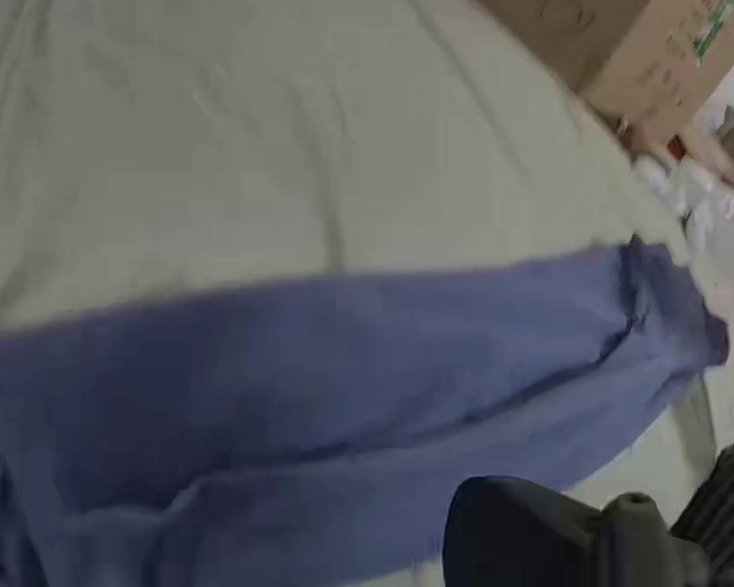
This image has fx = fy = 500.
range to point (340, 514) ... 21.2 cm
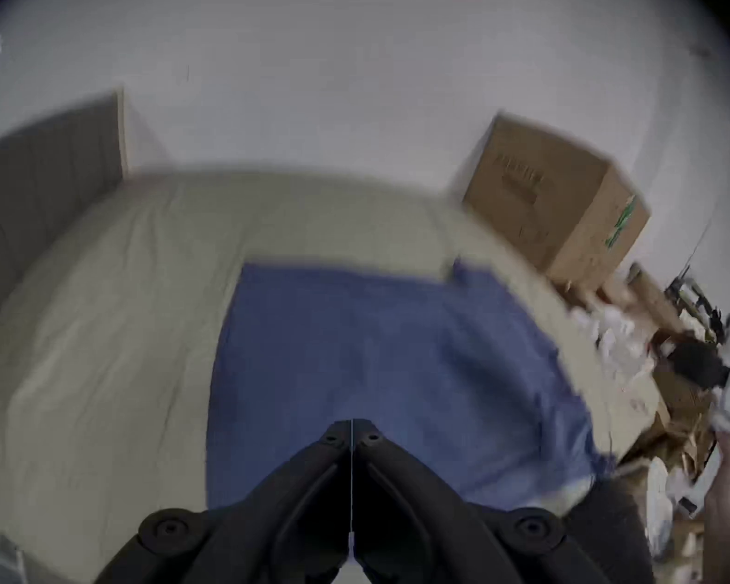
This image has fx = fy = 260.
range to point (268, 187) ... 69.7 cm
